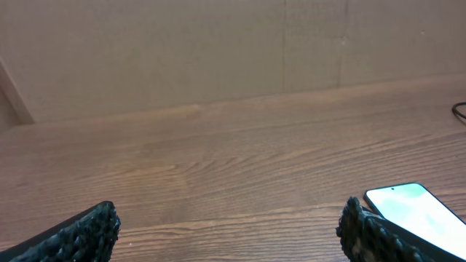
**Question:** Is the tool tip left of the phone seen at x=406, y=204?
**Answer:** Yes.

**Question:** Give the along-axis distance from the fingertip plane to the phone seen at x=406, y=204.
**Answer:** Approx. 14.0 centimetres.

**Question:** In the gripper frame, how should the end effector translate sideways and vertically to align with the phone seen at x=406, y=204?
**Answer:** 20.5 centimetres right; 12.7 centimetres down.

